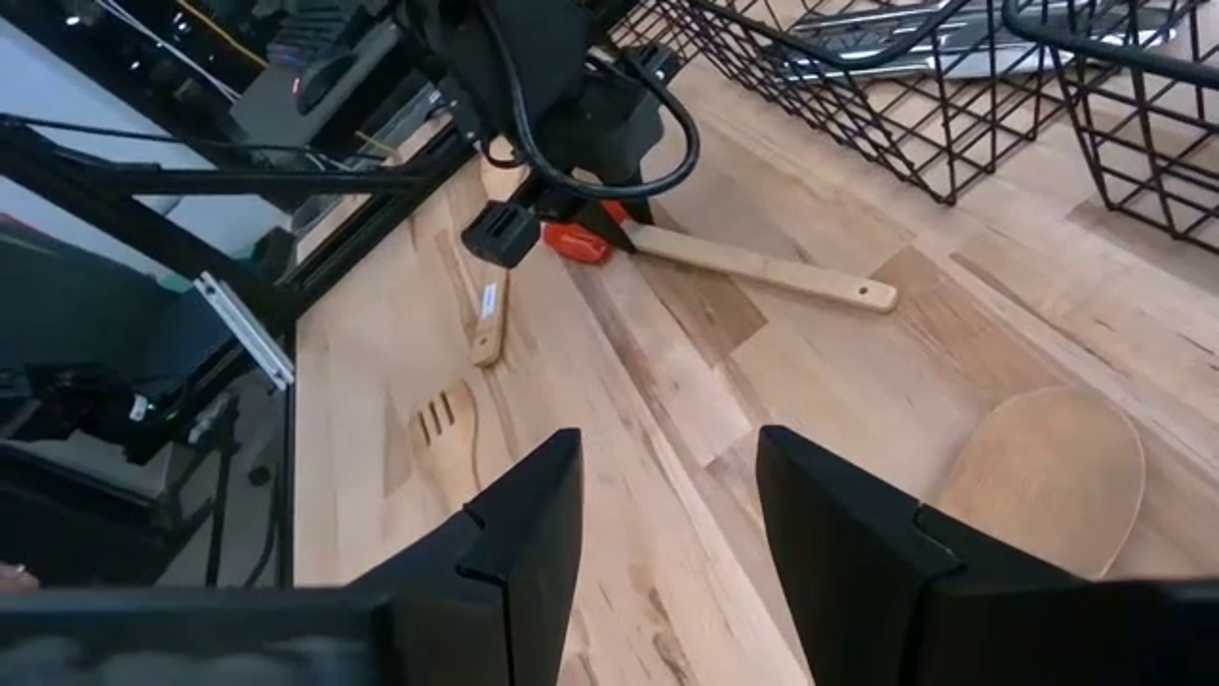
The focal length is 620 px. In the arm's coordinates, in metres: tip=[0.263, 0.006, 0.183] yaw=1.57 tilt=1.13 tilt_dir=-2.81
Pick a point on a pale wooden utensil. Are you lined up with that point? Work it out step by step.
Pale wooden utensil: at (1042, 484)
Spot straight below the gripper: (943, 647)
Offset right in the picture ≈ 0.054 m
Offset up in the picture ≈ 0.052 m
Picture right, in the arm's axes = (cos(yaw), sin(yaw)) = (cos(1.57), sin(1.57)) = (0.001, 1.000)
Picture up, in the arm's axes = (-sin(yaw), cos(yaw)) = (-1.000, 0.001)
Move = offset right · picture right + offset up · picture up = 0.054 · (0.001, 1.000) + 0.052 · (-1.000, 0.001) = (-0.052, 0.054) m
New position = tip + move = (0.263, 0.006) + (-0.052, 0.054) = (0.211, 0.060) m
Length of the move = √((-0.052)² + 0.054²) = 0.075 m
Lined up (within 0.02 m)? 0.075 ≥ 0.02, so no
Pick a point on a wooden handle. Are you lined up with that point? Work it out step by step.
Wooden handle: at (858, 292)
Spot straight below the gripper: (943, 647)
Offset right in the picture ≈ 0.011 m (as if seen from straight overhead; perspective puts the point's pixel left of the landing spot)
Offset up in the picture ≈ 0.172 m
Picture right, in the arm's axes = (cos(yaw), sin(yaw)) = (cos(1.57), sin(1.57)) = (0.001, 1.000)
Picture up, in the arm's axes = (-sin(yaw), cos(yaw)) = (-1.000, 0.001)
Move = offset right · picture right + offset up · picture up = 0.011 · (0.001, 1.000) + 0.172 · (-1.000, 0.001) = (-0.172, 0.011) m
New position = tip + move = (0.263, 0.006) + (-0.172, 0.011) = (0.091, 0.017) m
Length of the move = √((-0.172)² + 0.011²) = 0.172 m
Lined up (within 0.02 m)? 0.172 ≥ 0.02, so no
